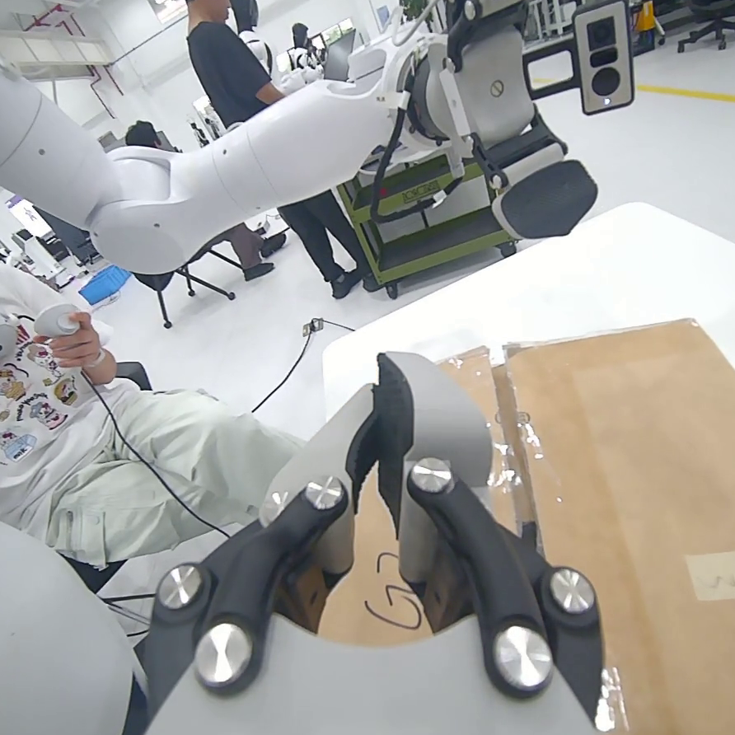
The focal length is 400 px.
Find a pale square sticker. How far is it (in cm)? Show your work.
Pixel: (718, 576)
Opposite edges: (717, 554), (721, 600)
Apparent size = √((721 − 717)² + (600 − 554)²) = 46 px
Physical size ≈ 1.7 cm
Distance from the camera = focal length × physical size / apparent size = 400 × 1.7 / 46 = 14.8 cm
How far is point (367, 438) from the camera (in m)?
0.11
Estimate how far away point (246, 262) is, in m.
2.75
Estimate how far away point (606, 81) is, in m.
0.24
